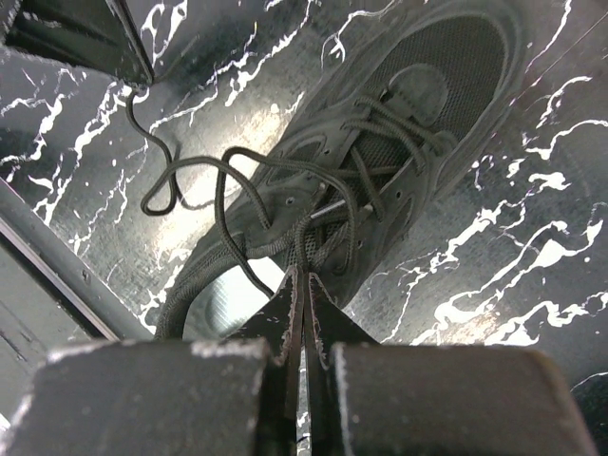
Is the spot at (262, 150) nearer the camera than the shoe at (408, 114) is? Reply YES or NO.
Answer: NO
